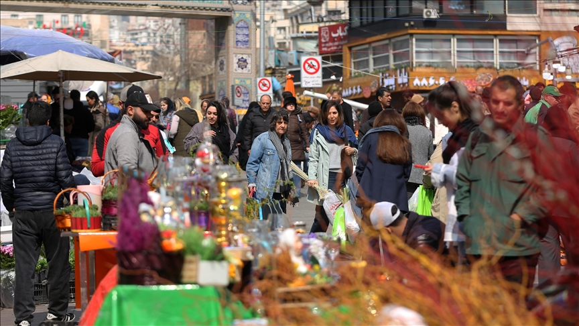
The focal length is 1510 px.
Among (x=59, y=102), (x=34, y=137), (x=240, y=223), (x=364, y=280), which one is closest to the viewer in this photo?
(x=364, y=280)

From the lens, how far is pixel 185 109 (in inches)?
912

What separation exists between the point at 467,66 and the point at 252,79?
20198 millimetres

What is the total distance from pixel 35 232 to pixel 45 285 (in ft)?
7.77

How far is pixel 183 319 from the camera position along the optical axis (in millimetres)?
7160

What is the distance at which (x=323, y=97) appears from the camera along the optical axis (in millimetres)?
47031

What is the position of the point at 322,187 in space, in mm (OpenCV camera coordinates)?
(387, 285, 17656)

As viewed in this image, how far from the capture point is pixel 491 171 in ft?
25.7

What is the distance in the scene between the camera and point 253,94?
60.5 meters

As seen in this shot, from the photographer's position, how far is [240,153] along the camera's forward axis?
21578 mm

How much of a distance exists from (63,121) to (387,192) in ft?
40.5

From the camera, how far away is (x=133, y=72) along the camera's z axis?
2277 cm

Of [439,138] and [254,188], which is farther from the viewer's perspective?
[439,138]

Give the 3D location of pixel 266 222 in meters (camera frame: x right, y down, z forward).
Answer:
(-0.14, 0.36, 9.20)

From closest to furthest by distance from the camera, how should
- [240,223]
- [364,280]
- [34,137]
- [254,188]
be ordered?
[364,280], [240,223], [34,137], [254,188]

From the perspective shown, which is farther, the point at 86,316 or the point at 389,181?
the point at 389,181

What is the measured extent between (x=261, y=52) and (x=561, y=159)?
2108 inches

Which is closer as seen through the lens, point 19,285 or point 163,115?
point 19,285

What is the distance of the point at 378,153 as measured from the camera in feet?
43.9

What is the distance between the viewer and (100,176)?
45.3 feet

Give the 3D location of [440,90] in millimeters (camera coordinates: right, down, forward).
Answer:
(875, -417, 8766)

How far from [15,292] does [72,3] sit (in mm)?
37923

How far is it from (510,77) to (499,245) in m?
0.97
